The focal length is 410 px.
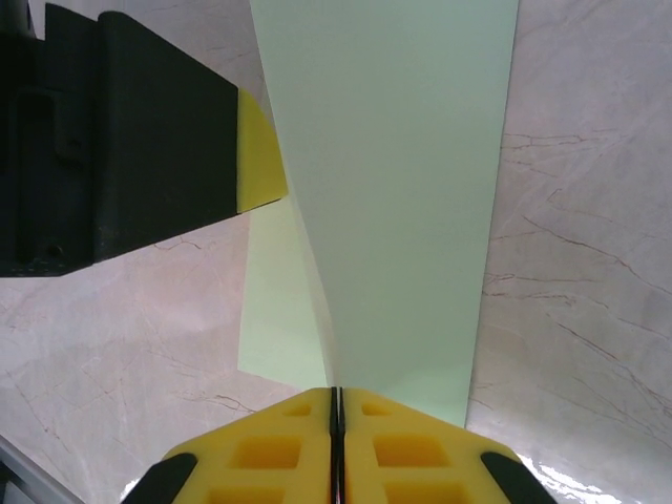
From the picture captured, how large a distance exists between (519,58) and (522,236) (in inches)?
2.18

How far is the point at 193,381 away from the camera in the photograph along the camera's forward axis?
0.188 meters

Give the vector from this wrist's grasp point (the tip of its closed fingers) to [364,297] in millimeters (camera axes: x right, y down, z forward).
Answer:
(11, -19, 54)

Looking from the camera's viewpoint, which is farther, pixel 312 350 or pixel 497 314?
pixel 312 350

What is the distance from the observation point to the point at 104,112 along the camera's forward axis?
0.311ft

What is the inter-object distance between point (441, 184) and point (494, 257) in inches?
1.14

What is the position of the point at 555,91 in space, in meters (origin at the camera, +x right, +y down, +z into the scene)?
(0.067, -0.048, 0.122)

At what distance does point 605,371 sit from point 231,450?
0.353ft

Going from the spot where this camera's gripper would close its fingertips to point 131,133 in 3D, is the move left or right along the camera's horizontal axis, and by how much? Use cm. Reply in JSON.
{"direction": "left", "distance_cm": 4.8}

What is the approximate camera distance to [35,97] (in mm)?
90

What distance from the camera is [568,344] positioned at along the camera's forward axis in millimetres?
121

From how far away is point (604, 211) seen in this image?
0.117 metres

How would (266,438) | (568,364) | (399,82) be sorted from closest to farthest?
(266,438) < (568,364) < (399,82)

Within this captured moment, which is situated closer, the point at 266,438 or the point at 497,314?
the point at 266,438

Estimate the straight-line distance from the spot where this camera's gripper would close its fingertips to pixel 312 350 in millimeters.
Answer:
67

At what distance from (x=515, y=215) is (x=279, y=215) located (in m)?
0.087

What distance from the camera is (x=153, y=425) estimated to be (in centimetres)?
20.0

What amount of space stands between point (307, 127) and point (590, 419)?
0.134m

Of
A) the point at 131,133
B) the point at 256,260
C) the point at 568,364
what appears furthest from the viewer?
the point at 256,260

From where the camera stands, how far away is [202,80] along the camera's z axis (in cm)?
10.7

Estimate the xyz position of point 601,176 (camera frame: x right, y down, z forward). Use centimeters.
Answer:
(7.7, -2.2, 11.7)

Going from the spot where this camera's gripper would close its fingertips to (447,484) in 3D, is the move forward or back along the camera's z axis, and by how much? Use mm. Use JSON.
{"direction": "back", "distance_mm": 37}

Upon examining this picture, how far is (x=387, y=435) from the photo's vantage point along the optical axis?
2.71 inches

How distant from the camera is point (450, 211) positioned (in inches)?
5.29

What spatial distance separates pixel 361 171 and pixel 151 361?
5.44 inches

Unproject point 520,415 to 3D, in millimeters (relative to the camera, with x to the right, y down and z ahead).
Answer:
(59, 50, 127)

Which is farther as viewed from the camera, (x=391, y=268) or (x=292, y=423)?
(x=391, y=268)
